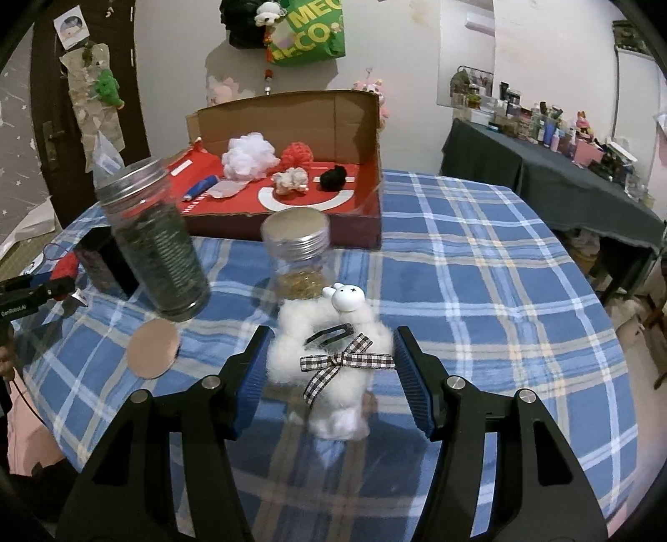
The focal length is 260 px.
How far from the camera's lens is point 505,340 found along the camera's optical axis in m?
0.159

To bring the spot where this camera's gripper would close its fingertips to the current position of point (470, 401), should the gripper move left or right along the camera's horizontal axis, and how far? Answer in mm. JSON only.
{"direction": "right", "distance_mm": 41}

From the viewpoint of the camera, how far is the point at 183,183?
0.384 meters

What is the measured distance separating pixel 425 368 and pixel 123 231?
19.1 cm

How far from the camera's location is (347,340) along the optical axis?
11.3 cm

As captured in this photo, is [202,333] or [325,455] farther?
[202,333]

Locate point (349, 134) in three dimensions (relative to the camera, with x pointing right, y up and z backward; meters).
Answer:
(0.032, 0.233, -0.413)

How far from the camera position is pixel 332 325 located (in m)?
0.119

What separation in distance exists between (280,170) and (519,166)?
0.624 m

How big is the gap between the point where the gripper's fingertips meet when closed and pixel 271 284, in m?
0.110

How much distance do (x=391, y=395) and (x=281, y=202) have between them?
274mm

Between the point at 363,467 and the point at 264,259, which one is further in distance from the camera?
the point at 264,259

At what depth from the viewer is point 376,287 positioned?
21.3cm

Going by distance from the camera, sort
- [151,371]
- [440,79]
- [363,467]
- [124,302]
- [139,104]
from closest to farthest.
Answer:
1. [363,467]
2. [151,371]
3. [124,302]
4. [440,79]
5. [139,104]

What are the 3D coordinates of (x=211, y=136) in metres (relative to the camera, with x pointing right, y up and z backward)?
(-0.247, 0.265, -0.440)

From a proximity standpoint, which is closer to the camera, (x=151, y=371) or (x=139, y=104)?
(x=151, y=371)

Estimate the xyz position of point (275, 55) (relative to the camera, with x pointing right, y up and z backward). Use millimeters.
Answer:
(-237, 900, -807)

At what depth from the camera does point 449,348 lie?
6.22 inches

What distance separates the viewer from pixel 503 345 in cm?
15.5

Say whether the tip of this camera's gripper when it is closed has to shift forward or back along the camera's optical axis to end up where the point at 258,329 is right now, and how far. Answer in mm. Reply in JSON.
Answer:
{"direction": "back", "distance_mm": 19}

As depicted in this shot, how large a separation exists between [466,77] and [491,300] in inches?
49.85

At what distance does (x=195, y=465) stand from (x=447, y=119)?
1.400 m

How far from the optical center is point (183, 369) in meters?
0.155

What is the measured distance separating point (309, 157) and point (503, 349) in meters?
0.356

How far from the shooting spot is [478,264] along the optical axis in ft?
0.767

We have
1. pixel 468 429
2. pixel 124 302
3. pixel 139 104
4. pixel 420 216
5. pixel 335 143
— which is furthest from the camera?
pixel 139 104

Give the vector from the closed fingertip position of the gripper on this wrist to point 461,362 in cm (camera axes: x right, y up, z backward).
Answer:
(8.7, -2.8, -1.9)
